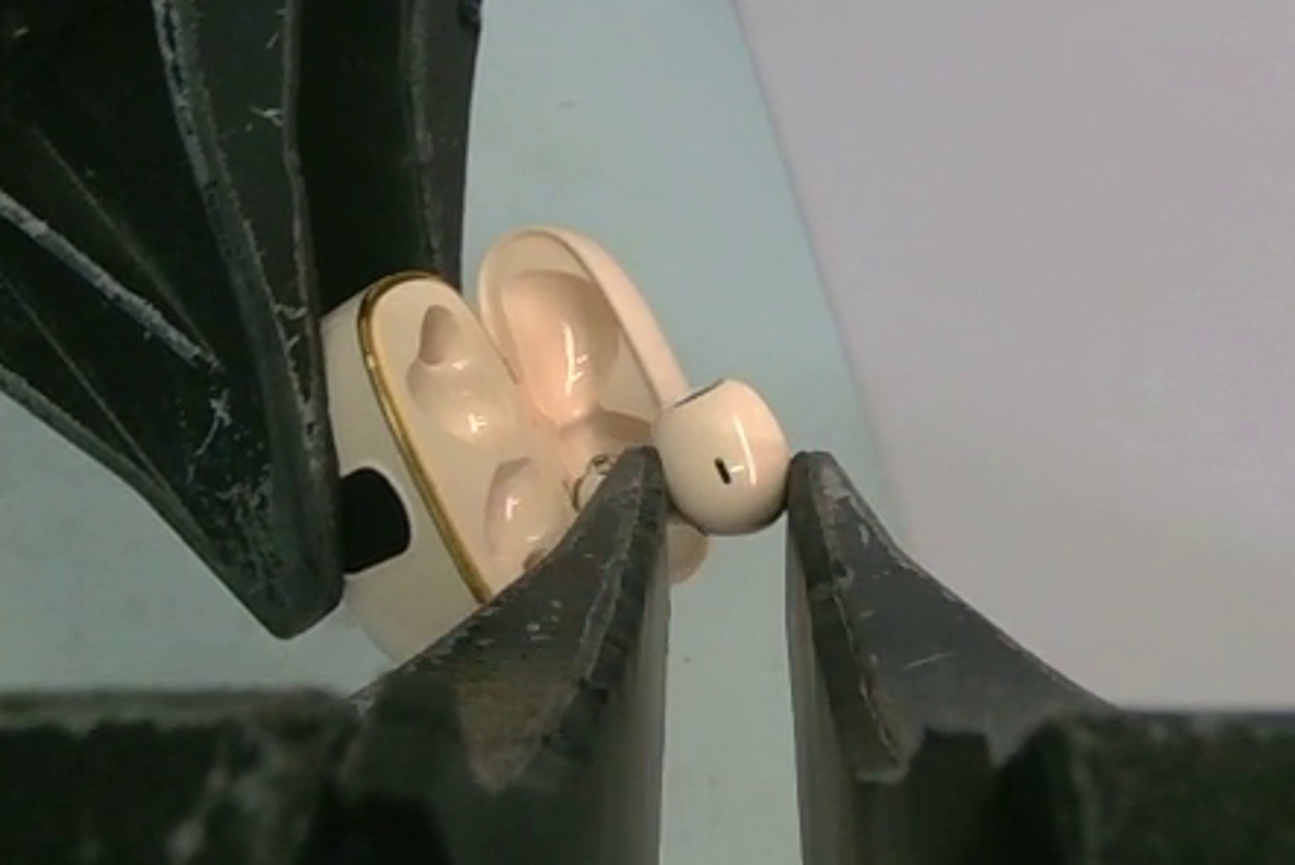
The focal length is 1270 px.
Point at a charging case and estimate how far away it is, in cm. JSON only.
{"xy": [499, 385], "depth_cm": 16.8}
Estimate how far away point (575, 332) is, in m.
0.171
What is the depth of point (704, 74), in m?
0.873
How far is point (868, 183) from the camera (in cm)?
87.3
